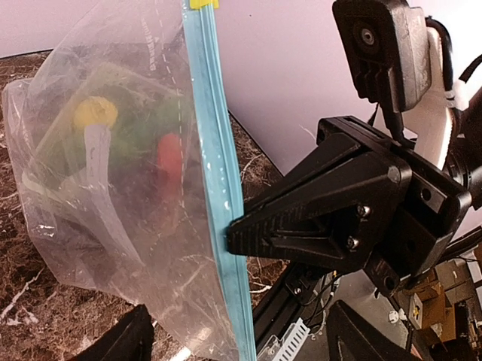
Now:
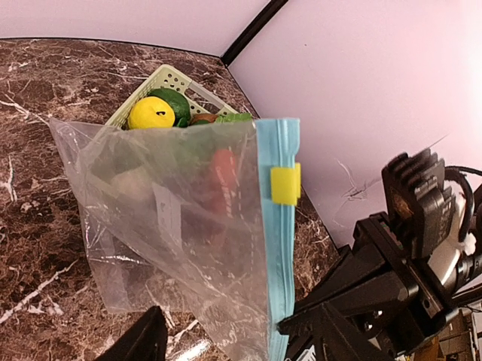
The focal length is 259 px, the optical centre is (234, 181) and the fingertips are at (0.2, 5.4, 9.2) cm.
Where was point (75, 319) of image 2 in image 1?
[50, 324]
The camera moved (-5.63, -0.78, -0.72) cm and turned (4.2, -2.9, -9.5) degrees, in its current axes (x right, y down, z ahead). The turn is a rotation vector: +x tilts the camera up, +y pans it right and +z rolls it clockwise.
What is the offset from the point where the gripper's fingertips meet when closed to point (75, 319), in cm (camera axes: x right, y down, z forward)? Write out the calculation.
Same point in image 1: (50, 324)
Lens distortion: too large to triangulate
Depth by eye ~ 23.5 cm
Right of the camera ~ -18.8 cm
Down from the camera ~ 16.3 cm
From the fingertips = (right, down, depth) - fingertips = (-18.8, 16.3, 23.5) - (0.2, 5.4, 9.2) = (-19.0, 10.9, 14.3) cm
Between the fingers? no
